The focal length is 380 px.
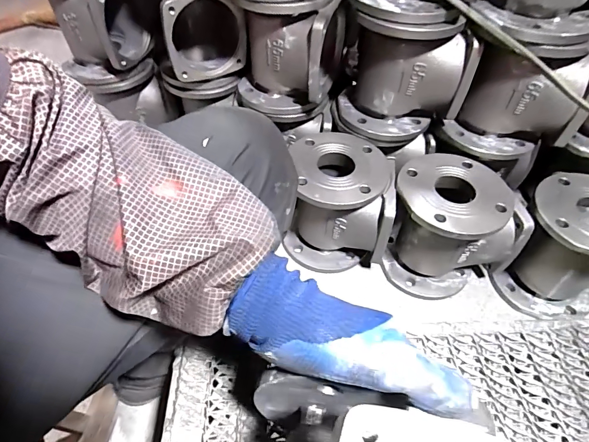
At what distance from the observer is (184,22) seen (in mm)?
842

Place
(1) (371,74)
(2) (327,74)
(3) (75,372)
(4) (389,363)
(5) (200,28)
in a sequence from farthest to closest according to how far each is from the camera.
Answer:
(5) (200,28)
(2) (327,74)
(1) (371,74)
(3) (75,372)
(4) (389,363)

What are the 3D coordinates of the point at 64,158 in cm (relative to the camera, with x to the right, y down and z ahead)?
(-13.5, -3.7, 22.6)

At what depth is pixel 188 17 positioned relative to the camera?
0.837 m

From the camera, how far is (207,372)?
0.417 meters

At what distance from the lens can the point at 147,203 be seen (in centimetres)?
24.0

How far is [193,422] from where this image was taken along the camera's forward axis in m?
0.385

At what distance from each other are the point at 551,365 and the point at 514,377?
0.048 m

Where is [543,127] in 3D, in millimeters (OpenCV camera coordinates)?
(398, -150, 615)

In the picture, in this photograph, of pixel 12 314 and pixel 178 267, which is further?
pixel 12 314

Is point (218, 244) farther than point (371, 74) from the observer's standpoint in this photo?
No

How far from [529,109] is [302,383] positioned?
0.566 m

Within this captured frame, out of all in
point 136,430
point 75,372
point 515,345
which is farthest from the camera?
point 136,430

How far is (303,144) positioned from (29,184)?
50.8 cm

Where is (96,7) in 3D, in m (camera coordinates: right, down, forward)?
(-0.348, -0.376, 0.677)

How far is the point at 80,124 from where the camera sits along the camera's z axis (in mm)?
238

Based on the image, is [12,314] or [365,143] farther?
[365,143]

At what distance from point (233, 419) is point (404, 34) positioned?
1.769ft

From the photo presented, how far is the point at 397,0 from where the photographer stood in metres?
0.566

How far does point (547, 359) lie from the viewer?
1.418 ft

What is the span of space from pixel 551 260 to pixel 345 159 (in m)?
0.371

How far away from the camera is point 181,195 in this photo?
250mm

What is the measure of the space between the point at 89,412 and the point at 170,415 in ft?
0.749
